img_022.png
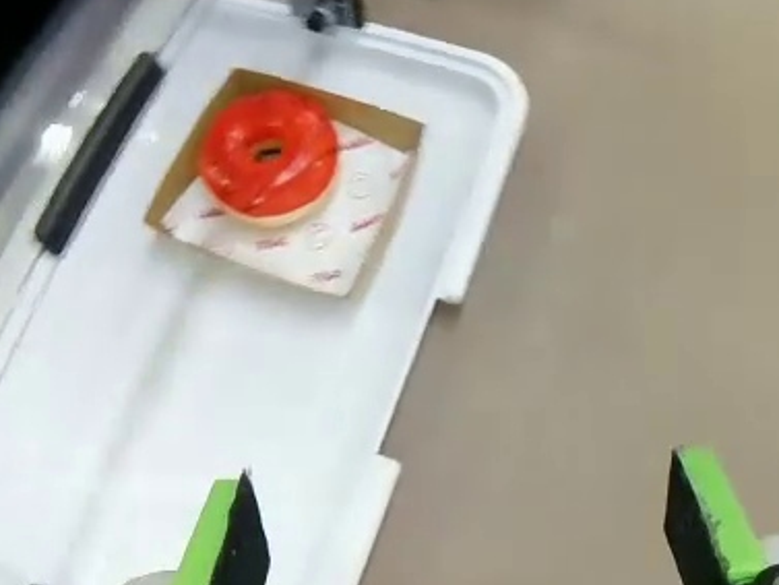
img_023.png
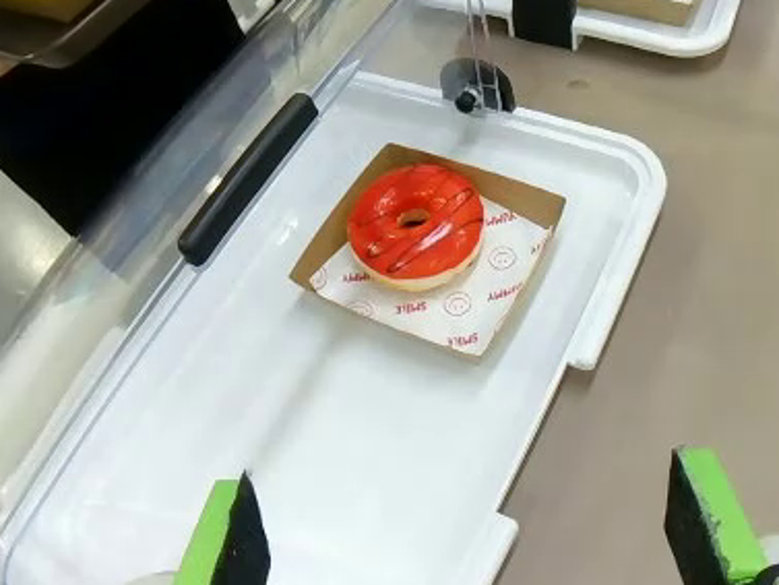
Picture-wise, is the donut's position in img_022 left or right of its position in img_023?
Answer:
Left.
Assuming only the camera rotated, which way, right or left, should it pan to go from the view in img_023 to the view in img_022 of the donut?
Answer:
Right.
